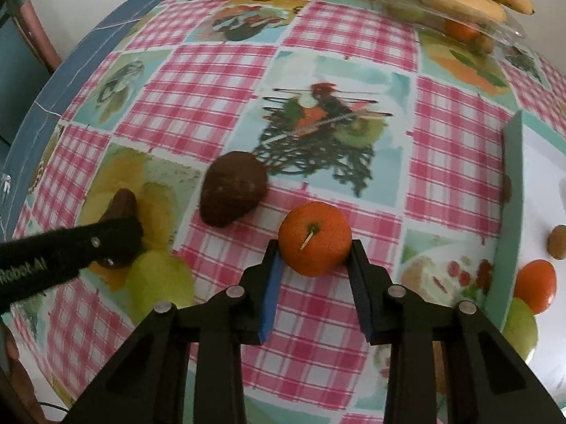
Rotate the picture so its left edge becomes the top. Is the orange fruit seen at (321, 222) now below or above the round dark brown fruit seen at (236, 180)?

below

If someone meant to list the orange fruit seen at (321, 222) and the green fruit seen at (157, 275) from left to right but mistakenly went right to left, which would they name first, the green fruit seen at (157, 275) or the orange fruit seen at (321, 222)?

the orange fruit

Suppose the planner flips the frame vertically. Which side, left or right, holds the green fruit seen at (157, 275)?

left

